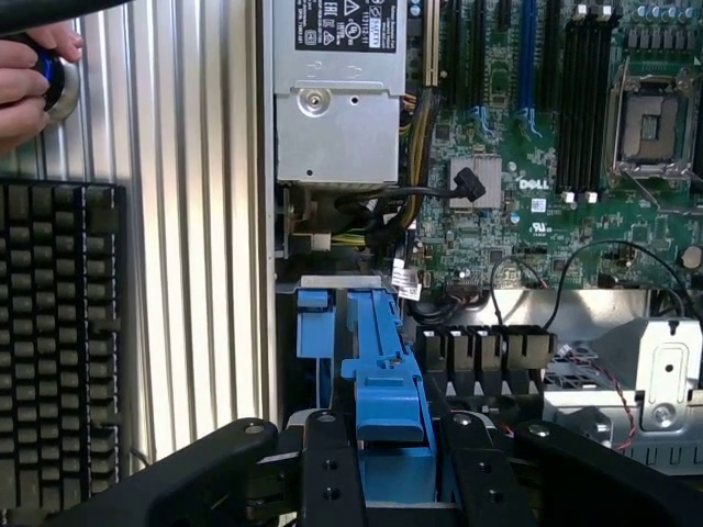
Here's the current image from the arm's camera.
Q1. For this image, determine the depth of the black keyboard located at x=55, y=351. Answer in mm.
A1. 365 mm

Q2. Looking at this photo, would you say the spot at pixel x=25, y=382 is nearer to the camera than the spot at pixel x=244, y=444? Write 1 for yes and 0 for no.
A2. 0

Q3. The spot at pixel x=575, y=338 is it farther from camera than the round knob located at x=60, y=92? Write 1 for yes and 0 for no.
A3. 1

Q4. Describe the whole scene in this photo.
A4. An open Dell computer lies beside a ridged metal surface, showing its green motherboard, silver power supply, cables and blue plastic brackets. A black keyboard sits at the left, with a person's hand holding a round object above it. Black gripper parts reach in from the bottom edge.

Q5. The spot at pixel x=369, y=209 or the spot at pixel x=481, y=466, farther from camera?
A5. the spot at pixel x=369, y=209

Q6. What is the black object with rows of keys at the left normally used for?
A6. It is normally used for typing and entering commands into a computer.

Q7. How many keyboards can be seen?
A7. There is one keyboard in view.

